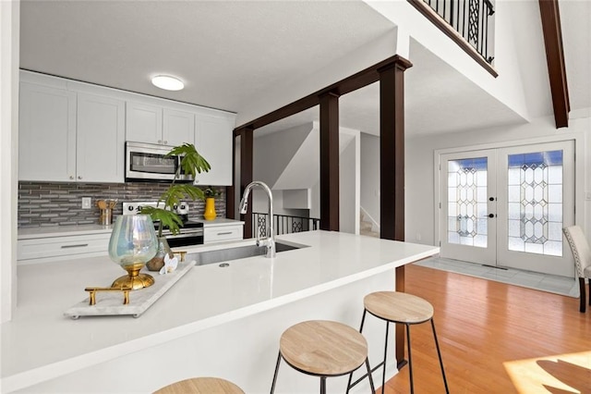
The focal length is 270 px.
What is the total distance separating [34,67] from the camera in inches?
97.5

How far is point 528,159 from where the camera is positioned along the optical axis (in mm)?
4113

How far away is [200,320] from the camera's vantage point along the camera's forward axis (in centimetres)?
72

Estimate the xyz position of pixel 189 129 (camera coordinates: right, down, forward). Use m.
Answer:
(-1.37, -0.88, 3.55)

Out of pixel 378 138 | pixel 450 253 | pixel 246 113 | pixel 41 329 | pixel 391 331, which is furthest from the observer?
pixel 378 138

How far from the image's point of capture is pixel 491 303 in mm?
2994

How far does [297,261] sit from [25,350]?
3.13 feet

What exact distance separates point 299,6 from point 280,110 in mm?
1348

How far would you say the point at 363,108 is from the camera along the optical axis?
3572 mm

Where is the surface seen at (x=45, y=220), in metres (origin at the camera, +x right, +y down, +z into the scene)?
(-2.61, 0.25, 2.86)

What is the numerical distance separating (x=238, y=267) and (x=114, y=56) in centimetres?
225

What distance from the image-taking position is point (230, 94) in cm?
321

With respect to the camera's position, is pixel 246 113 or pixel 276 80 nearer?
pixel 276 80

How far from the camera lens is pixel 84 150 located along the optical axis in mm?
2850

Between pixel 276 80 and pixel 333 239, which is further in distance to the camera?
pixel 276 80

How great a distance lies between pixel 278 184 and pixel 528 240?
4.02m

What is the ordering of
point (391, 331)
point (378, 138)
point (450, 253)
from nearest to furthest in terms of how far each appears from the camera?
point (391, 331), point (450, 253), point (378, 138)

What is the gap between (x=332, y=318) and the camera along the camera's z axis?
155 centimetres

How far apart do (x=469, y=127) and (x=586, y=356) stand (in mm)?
3407

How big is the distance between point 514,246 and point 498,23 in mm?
3155

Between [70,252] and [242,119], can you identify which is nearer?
[70,252]

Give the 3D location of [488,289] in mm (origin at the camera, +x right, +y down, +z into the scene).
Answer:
(2428, 1153, 3434)

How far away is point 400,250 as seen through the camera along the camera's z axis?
155cm
